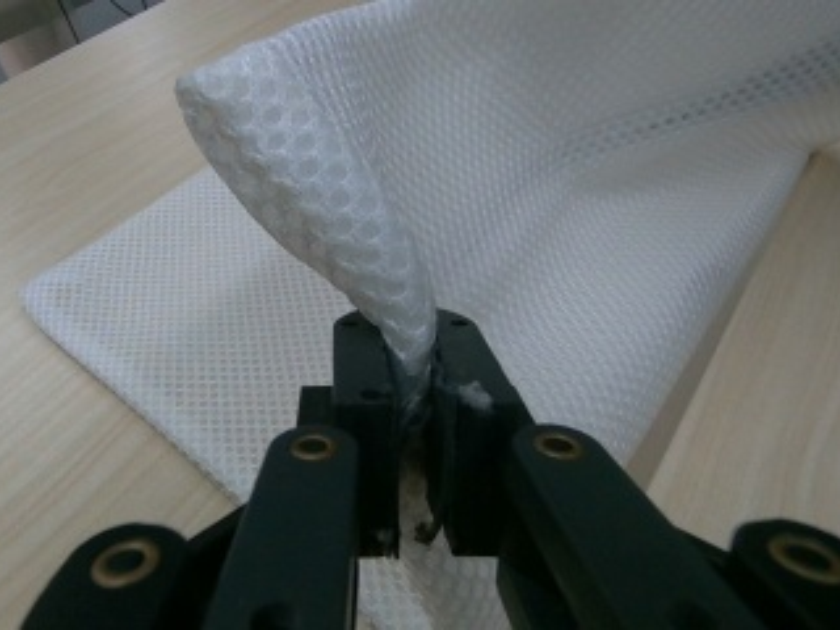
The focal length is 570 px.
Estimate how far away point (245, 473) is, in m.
0.186
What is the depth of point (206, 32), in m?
0.450
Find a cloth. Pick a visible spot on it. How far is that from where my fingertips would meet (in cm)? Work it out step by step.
Where the fingertips would meet: pixel (403, 353), depth ≈ 11.4 cm
Cloth: pixel (518, 161), depth ≈ 21.3 cm
Forward = object depth - fingertip depth = 21.3 - 11.4 = 9.9 cm
Right of the fingertips ≈ 5.2 cm
Down from the fingertips ≈ -6.5 cm
Distance = sqrt(forward^2 + right^2 + down^2) = sqrt(9.9^2 + 5.2^2 + (-6.5)^2) = 12.9 cm
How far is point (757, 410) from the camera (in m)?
0.185
